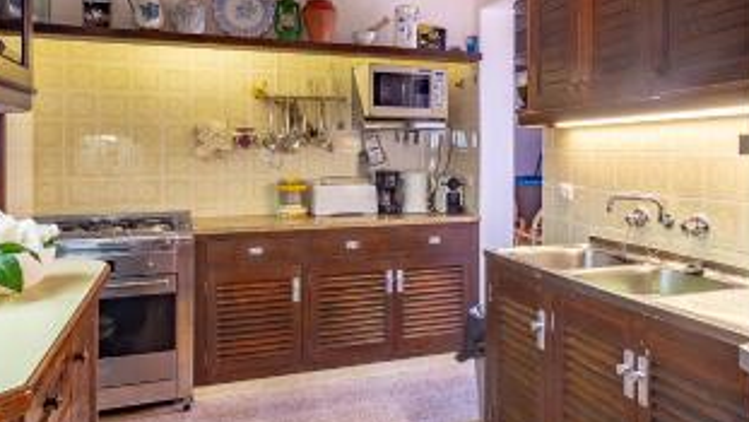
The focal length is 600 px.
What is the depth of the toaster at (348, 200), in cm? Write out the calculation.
Endpoints: (311, 197), (377, 197)
Real size ≈ 37.3 cm
Size in pixels = 377 − 311 = 66 px
Distance = focal length × real size ÷ size in pixels = 600 × 37.3 ÷ 66 = 339.1 cm
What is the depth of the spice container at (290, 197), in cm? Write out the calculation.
Endpoints: (292, 178), (292, 218)
Real size ≈ 22.9 cm
Size in pixels = 218 − 178 = 40 px
Distance = focal length × real size ÷ size in pixels = 600 × 22.9 ÷ 40 = 343.5 cm
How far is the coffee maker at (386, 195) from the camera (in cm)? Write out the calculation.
Endpoints: (387, 169), (387, 215)
Real size ≈ 27.3 cm
Size in pixels = 215 − 169 = 46 px
Distance = focal length × real size ÷ size in pixels = 600 × 27.3 ÷ 46 = 356.1 cm
